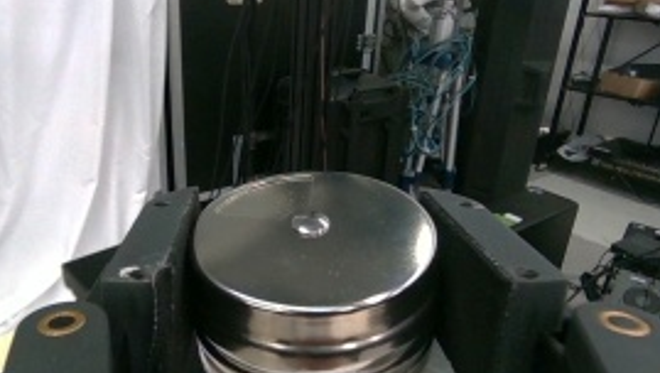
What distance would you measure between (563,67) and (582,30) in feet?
0.701

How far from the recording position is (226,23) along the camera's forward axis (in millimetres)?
1955

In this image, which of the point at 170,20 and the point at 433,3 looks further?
the point at 433,3

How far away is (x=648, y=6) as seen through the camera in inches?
102.28

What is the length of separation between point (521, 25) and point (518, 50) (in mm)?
93

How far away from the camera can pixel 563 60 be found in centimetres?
302.0

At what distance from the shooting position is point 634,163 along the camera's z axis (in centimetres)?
274.4

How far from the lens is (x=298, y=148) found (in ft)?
4.802

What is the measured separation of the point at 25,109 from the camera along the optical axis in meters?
1.549

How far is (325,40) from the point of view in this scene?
1346 mm

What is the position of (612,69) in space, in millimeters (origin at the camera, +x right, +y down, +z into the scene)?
(1354, -565, 2797)

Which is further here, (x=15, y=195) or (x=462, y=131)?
(x=462, y=131)

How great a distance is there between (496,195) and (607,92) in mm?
835

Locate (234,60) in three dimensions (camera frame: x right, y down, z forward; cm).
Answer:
(-37.2, -48.5, 202.8)

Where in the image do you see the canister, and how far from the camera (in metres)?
[310, 312], 0.064 metres

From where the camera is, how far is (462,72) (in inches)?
90.55

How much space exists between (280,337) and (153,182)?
6.610ft

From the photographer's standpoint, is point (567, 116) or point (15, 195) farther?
point (567, 116)
